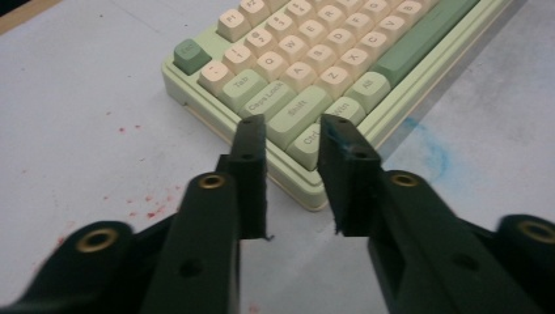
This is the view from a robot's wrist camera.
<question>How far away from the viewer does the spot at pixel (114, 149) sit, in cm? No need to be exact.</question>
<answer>Approximately 20 cm.</answer>
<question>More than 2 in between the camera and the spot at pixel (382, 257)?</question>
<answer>yes</answer>
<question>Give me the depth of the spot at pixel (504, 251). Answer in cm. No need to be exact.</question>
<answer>It's about 6 cm away.</answer>
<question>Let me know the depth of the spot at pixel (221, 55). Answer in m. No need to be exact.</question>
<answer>The depth is 0.19 m.</answer>
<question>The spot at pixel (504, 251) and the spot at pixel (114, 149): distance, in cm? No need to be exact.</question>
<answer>I get 21 cm.</answer>
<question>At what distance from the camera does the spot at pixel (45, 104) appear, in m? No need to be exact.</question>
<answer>0.23 m or so.</answer>
